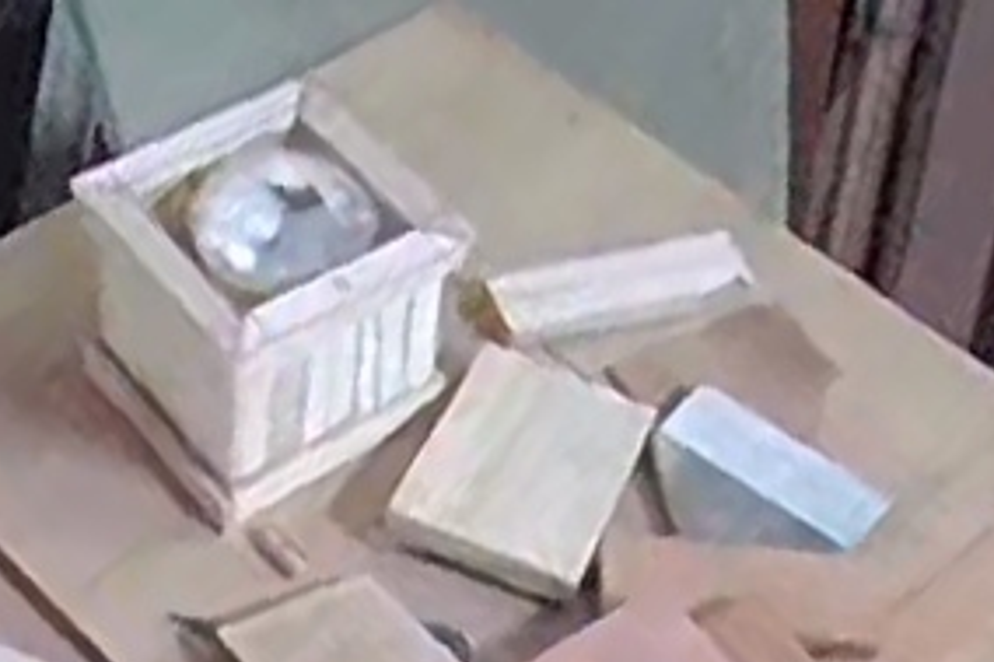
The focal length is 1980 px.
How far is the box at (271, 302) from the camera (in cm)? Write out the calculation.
Edge pixels: (95, 385), (436, 192)
Physical size ≈ 15.6 cm
Size in the image = √((436 − 95)² + (385 − 192)²) = 392 px
Depth = focal length × physical size / size in the image = 1980 × 15.6 / 392 = 78.8 cm
